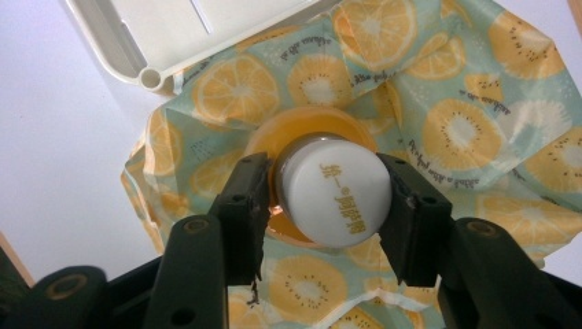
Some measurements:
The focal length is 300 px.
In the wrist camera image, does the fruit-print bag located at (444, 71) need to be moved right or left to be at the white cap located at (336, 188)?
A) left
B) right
A
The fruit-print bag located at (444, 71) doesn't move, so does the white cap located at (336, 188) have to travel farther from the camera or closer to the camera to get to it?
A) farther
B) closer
A
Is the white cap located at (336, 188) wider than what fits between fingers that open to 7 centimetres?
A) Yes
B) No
B
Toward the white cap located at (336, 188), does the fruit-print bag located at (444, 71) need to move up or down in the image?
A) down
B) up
A
